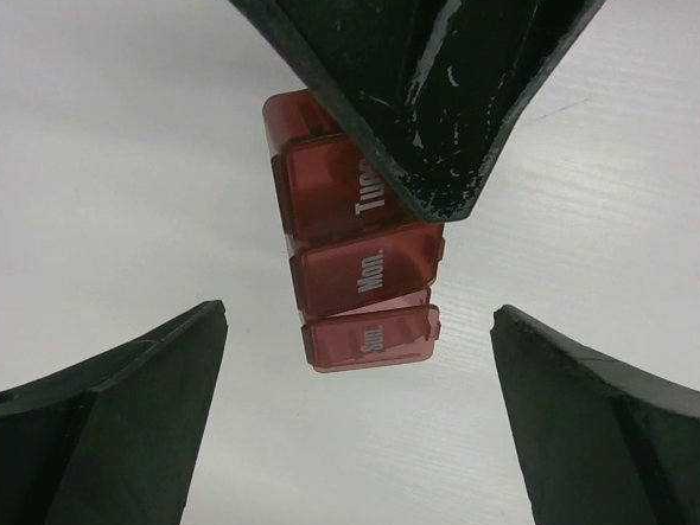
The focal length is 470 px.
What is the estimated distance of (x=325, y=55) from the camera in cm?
6.5

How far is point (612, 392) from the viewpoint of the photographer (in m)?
0.080

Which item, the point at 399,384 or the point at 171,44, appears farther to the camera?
the point at 399,384

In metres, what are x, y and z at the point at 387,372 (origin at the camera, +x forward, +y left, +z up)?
(0.285, -0.023, -0.068)

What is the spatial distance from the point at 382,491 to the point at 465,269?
0.173 m

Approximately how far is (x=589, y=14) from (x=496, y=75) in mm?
16

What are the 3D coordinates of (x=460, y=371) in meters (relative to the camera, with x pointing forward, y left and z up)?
(0.274, -0.066, -0.065)

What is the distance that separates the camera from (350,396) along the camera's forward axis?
0.296 metres

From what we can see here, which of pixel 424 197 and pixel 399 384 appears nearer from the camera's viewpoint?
pixel 424 197

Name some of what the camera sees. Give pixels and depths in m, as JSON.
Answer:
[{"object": "containers", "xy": [364, 269], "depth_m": 0.115}]

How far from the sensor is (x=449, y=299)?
25.9cm

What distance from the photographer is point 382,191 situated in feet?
0.330

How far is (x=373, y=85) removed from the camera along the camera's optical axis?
0.238 feet

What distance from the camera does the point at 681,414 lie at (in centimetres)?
6.7

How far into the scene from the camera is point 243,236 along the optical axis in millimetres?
271

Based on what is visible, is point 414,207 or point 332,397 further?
point 332,397

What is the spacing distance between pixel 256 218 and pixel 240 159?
0.034 meters

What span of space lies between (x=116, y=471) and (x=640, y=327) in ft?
0.829
